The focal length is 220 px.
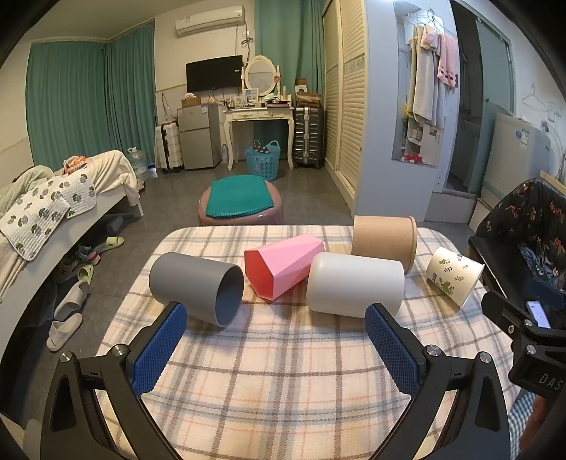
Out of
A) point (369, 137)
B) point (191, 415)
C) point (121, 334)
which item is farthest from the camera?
point (369, 137)

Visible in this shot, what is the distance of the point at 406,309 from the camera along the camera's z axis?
0.779 ft

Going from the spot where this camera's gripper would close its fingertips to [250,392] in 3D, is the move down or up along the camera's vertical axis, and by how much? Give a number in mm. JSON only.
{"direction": "down", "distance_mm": 107}

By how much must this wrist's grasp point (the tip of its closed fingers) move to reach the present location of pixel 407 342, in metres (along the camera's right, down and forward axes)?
(0.054, 0.006, -0.061)

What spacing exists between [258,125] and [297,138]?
53.2 cm

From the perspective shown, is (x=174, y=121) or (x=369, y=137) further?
(x=174, y=121)

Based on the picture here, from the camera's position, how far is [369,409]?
0.478ft

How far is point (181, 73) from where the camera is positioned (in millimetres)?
1992

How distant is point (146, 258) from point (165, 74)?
2606mm

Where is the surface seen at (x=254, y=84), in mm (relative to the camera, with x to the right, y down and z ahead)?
(-246, -1871, 2069)

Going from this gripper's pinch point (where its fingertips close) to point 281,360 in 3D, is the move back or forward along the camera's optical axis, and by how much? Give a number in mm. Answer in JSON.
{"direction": "forward", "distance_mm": 70}

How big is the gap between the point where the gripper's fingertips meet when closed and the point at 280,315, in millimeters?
128

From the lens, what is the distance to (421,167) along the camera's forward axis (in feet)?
3.79

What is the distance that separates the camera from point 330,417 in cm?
14.6

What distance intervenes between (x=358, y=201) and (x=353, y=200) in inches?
3.29

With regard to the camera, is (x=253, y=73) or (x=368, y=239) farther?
(x=253, y=73)

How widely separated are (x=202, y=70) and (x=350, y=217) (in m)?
2.46

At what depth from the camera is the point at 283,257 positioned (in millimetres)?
248

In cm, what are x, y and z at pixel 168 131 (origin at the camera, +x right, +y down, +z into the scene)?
(-127.4, -132.1, 213.0)

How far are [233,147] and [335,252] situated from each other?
8.048 feet

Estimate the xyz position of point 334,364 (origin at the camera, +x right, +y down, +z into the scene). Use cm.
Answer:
(6.0, 12.4, 19.2)

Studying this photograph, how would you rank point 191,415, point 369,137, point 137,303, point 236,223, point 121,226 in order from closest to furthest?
1. point 191,415
2. point 137,303
3. point 236,223
4. point 369,137
5. point 121,226

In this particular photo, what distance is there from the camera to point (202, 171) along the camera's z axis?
2402mm

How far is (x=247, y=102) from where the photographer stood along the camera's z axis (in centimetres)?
210.8

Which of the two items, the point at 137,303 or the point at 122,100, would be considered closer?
the point at 137,303

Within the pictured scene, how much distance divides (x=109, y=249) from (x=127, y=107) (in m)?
2.59

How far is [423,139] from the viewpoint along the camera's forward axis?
105.6cm
